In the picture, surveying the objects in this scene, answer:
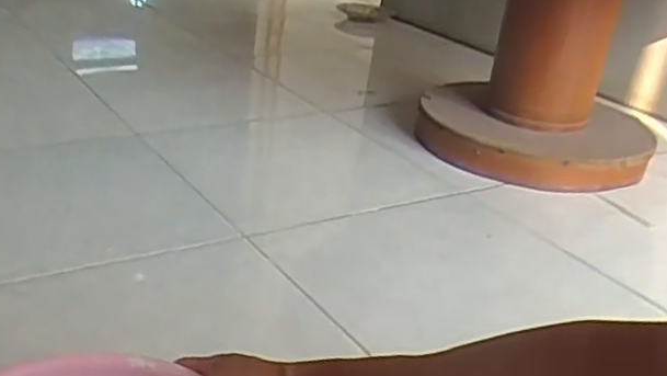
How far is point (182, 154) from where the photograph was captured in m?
1.269

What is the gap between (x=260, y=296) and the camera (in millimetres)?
876

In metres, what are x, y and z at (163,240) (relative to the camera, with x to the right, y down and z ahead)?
(-0.234, 0.073, 0.995)

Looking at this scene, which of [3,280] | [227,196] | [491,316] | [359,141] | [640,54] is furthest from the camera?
[640,54]

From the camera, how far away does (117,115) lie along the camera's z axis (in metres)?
1.381

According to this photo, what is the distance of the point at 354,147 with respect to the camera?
1388 mm

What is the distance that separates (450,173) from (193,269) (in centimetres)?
55.5

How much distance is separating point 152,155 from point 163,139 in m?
0.088

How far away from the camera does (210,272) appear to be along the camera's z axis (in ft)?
2.975

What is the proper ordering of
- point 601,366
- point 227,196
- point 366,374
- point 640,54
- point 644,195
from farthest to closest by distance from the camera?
1. point 640,54
2. point 644,195
3. point 227,196
4. point 366,374
5. point 601,366

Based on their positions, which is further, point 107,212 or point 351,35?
point 351,35

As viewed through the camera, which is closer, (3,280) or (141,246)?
(3,280)

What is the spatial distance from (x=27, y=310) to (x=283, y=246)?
344 mm

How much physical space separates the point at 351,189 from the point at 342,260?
260 millimetres

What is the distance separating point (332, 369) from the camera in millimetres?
532

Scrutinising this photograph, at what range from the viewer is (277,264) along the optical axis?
0.959 meters

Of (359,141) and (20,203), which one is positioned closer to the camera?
(20,203)

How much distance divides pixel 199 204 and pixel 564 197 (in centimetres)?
58.9

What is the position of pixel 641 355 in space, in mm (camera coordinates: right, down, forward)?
(154, 86, 386)

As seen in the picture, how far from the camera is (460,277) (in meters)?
0.983

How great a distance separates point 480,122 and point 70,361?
0.932 m

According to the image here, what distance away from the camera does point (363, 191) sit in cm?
121.1

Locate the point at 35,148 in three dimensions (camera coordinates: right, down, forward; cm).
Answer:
(-49.6, -6.5, 120.2)
